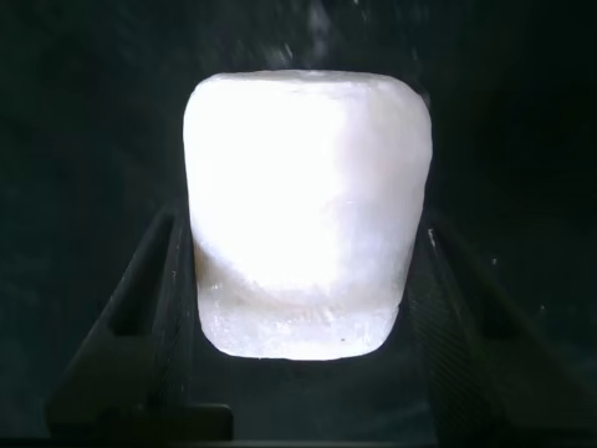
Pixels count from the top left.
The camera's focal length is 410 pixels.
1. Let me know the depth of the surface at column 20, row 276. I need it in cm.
Maybe 11.8 centimeters.
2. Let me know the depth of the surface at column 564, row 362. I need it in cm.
Maybe 8.5 centimeters.
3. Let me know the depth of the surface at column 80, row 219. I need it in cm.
Maybe 11.0 centimeters.
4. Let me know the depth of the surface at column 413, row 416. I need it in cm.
Maybe 16.2 centimeters.
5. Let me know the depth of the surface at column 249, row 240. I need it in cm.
Maybe 11.3 centimeters.
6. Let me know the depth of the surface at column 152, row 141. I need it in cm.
Maybe 10.1 centimeters.
